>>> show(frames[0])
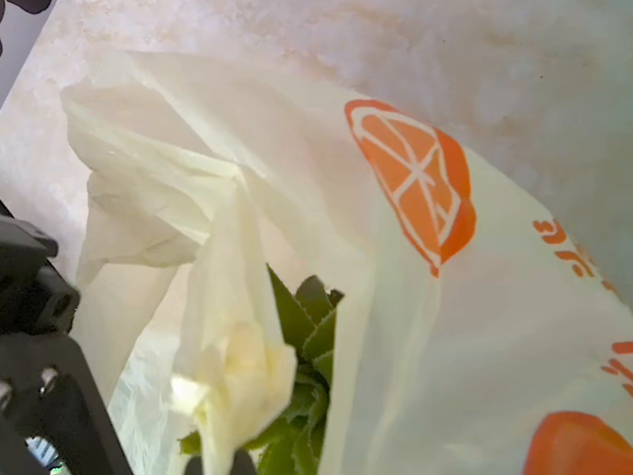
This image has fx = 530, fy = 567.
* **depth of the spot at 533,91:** 373 mm
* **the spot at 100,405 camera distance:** 148 mm
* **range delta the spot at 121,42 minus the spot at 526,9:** 137 mm
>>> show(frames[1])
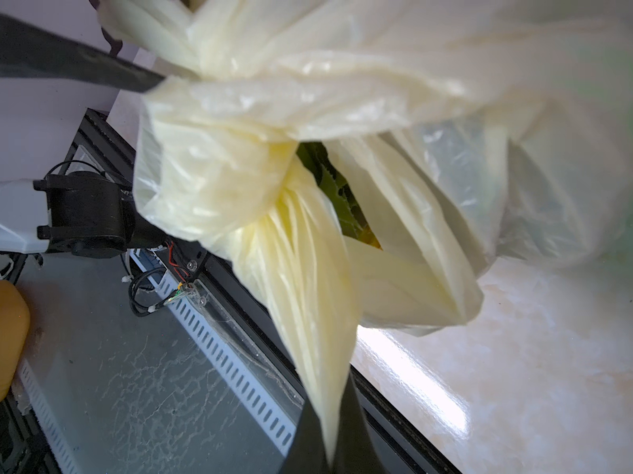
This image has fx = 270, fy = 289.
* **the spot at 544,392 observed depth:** 239 mm
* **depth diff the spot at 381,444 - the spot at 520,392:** 46 mm
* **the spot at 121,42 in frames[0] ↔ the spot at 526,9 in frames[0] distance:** 375 mm
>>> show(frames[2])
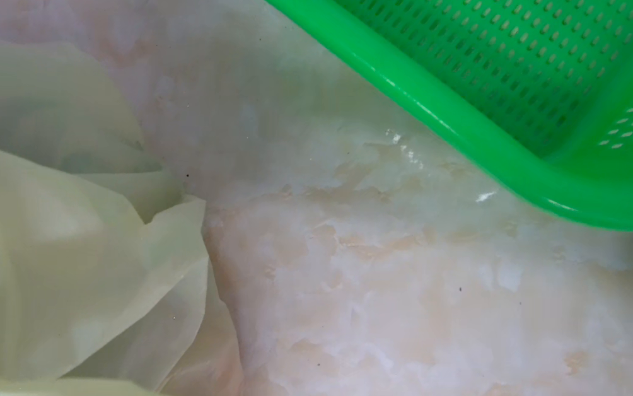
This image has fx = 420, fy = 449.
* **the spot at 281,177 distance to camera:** 282 mm
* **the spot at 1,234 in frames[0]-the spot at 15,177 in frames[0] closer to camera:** the spot at 1,234 in frames[0]
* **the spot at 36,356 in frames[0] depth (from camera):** 136 mm
